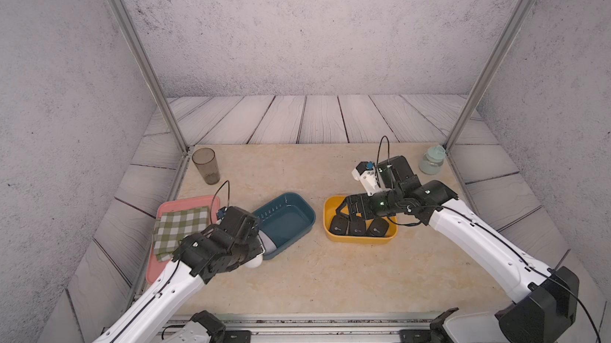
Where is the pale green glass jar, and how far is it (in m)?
(430, 164), 1.091 m
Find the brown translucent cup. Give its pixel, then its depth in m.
(204, 159), 1.020 m
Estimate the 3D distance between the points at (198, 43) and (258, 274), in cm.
78.0
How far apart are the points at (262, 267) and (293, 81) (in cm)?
66.5
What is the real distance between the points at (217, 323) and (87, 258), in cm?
36.9
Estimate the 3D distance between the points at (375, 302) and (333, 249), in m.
0.199
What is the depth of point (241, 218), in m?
0.569
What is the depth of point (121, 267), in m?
0.845
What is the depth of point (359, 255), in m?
0.919
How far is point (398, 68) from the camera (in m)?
1.000
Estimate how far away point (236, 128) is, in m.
1.197
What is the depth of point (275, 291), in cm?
84.6
